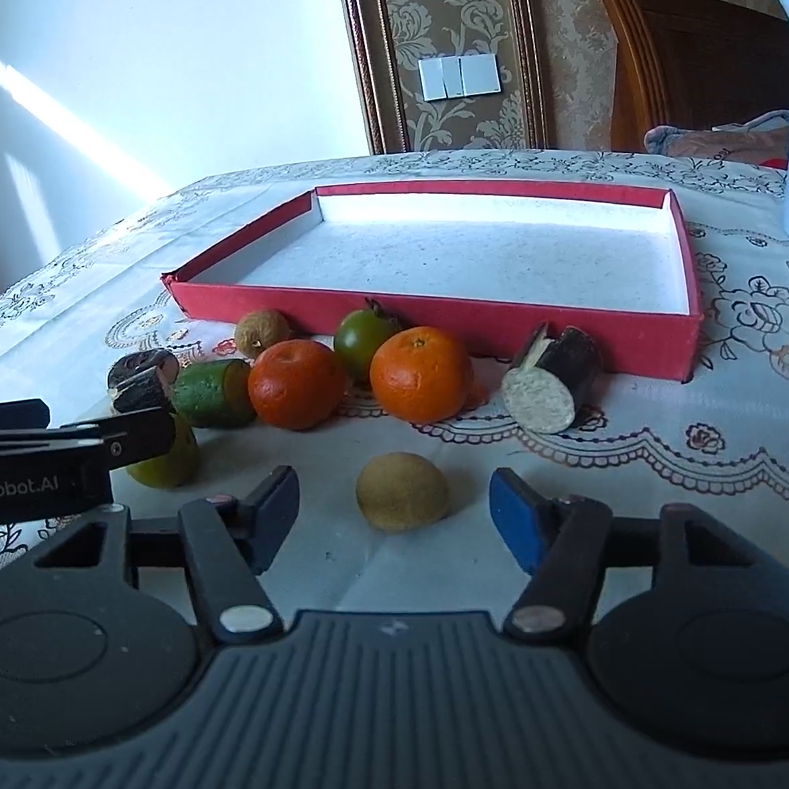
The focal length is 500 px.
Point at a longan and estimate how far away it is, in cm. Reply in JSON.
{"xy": [401, 491], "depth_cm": 15.8}
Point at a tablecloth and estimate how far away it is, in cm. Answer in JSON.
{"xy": [741, 453], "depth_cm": 16.0}
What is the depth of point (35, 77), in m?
0.72
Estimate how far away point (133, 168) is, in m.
0.90
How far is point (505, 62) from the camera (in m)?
0.93
